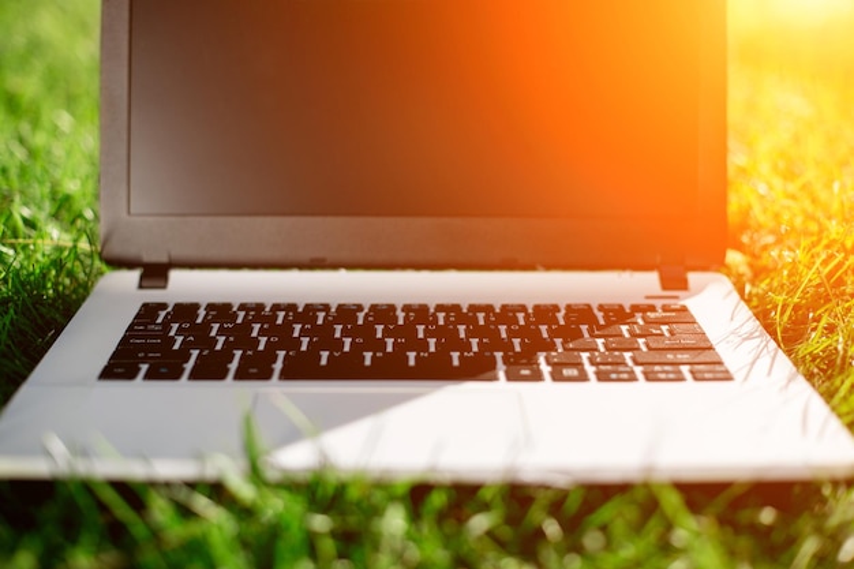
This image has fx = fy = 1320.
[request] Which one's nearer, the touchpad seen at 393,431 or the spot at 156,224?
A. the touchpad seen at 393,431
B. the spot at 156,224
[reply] A
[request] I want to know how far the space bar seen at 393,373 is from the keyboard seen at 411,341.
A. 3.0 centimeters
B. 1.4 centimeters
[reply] A
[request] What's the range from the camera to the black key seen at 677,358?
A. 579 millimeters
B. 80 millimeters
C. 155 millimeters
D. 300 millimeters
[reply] A
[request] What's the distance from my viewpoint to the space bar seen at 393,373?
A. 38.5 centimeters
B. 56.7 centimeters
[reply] B
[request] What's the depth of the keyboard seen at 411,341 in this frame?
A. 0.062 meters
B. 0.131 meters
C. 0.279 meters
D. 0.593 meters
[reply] D
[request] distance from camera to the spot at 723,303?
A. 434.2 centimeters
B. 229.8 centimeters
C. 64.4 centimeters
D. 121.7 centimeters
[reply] C
